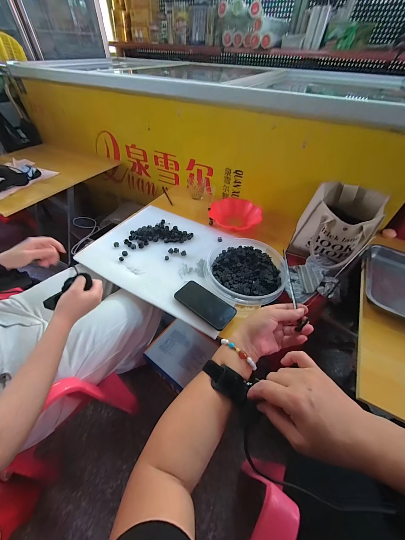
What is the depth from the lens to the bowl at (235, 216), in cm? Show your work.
Edge pixels: (208, 211), (262, 219)
Actual size across the view ≈ 22.0 cm
Apparent size = √((262 - 208)² + (219 - 211)²) = 55 px
Focal length ≈ 210 px
Depth = focal length · actual size / apparent size = 210 · 22.0 / 55 = 84.0 cm
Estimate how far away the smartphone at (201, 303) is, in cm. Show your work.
Edge pixels: (182, 286), (230, 322)
Actual size across the view ≈ 15.5 cm
Apparent size = √((230 - 182)² + (322 - 286)²) = 60 px
Depth = focal length · actual size / apparent size = 210 · 15.5 / 60 = 54.2 cm
